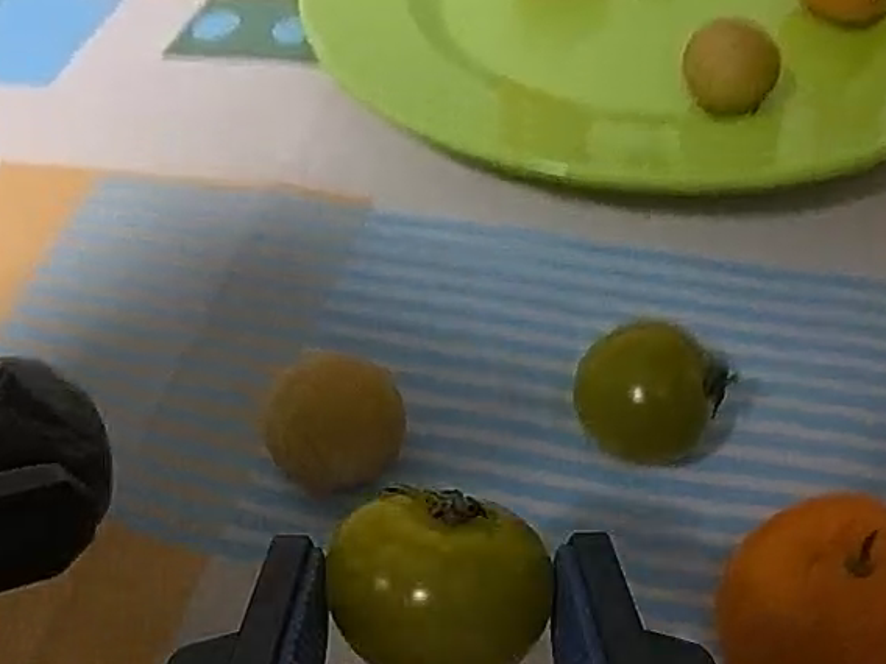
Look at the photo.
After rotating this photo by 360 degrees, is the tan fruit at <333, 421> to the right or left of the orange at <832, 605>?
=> left
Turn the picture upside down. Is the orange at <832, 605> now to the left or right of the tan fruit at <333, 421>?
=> left
